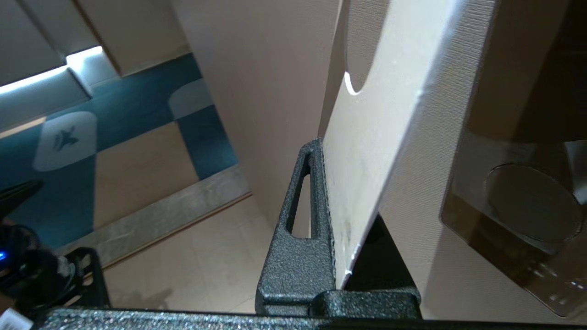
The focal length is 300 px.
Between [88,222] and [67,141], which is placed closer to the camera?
[88,222]

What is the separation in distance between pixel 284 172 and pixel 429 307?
314 millimetres

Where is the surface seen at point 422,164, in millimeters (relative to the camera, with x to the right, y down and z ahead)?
(83, -2, 191)

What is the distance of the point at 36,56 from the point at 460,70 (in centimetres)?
294.7

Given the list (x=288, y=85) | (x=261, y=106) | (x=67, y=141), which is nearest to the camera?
(x=288, y=85)

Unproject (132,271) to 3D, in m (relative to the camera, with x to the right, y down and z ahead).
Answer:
(-0.663, 0.430, 1.210)

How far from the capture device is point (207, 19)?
1.661ft

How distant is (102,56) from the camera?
257.5cm

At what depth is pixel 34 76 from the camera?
88.59 inches

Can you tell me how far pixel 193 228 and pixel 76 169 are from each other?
105.9 centimetres

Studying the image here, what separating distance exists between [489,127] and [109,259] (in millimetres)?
1489

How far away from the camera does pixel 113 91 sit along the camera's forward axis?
100.41 inches

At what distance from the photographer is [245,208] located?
134.0cm

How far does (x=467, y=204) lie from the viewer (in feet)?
0.486

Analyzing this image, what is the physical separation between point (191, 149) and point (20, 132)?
5.483 feet

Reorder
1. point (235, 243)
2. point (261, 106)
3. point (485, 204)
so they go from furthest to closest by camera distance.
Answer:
point (235, 243)
point (261, 106)
point (485, 204)

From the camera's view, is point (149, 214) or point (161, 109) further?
point (161, 109)

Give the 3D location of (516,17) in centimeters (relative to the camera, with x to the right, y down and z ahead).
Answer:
(7.2, -4.8, 9.5)

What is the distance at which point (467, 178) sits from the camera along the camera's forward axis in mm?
141

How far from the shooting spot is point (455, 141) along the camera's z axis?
157 mm

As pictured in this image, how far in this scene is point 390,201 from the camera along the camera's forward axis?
0.249 m

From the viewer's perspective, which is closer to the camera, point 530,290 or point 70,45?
point 530,290

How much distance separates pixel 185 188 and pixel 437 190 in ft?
4.845
